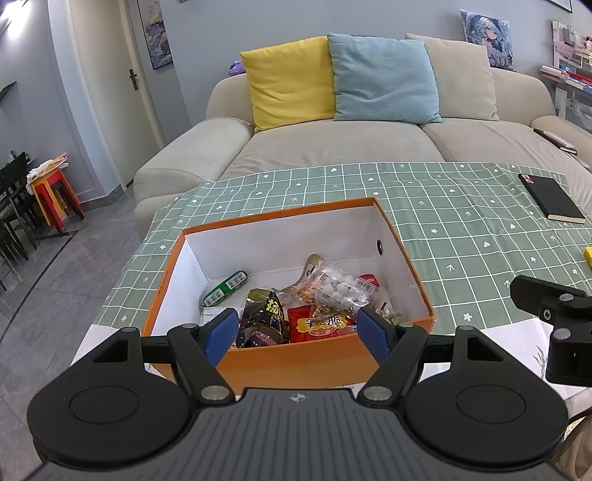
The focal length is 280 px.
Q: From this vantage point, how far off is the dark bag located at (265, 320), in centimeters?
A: around 31 centimeters
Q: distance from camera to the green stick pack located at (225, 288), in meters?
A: around 0.42 meters
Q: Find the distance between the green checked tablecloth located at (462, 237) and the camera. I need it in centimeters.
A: around 44 centimeters
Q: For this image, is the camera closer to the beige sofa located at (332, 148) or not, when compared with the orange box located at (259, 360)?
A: no
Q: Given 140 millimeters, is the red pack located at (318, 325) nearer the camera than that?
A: no
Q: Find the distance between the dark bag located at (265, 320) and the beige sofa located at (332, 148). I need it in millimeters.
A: around 656 millimeters
